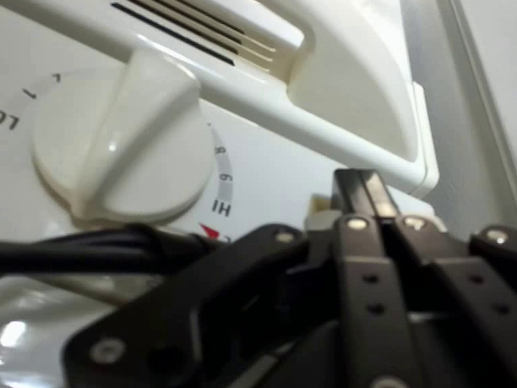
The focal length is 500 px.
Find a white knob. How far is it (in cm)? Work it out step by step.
Pixel: (121, 132)
Endpoints: (42, 175), (201, 114)
Size in the image = √((201 - 42)² + (175 - 114)²) = 170 px
Real size ≈ 5.1 cm
Distance = focal length × real size / size in the image = 500 × 5.1 / 170 = 15.0 cm
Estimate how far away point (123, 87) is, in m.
0.145
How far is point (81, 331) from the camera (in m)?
0.086
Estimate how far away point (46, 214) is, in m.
0.133
